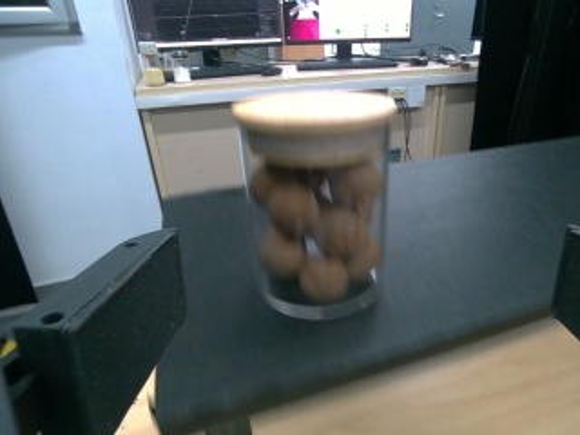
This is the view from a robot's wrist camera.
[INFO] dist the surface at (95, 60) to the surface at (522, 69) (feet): 4.9
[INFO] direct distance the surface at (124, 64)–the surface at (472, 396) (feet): 4.6
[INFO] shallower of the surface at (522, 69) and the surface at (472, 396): surface at (472, 396)
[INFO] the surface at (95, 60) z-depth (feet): 4.4
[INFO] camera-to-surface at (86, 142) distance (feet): 4.6
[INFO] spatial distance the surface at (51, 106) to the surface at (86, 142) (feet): 0.5
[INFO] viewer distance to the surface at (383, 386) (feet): 1.2
